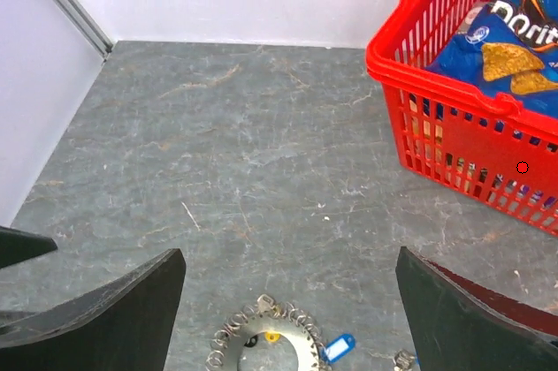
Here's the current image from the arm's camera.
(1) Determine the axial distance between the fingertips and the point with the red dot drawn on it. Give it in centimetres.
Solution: The approach depth from the fingertips to the point with the red dot drawn on it is about 21.2 centimetres.
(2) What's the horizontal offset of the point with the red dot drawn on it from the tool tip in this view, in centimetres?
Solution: The lateral shift required before the jaws line up with the point with the red dot drawn on it is 24.7 centimetres to the right.
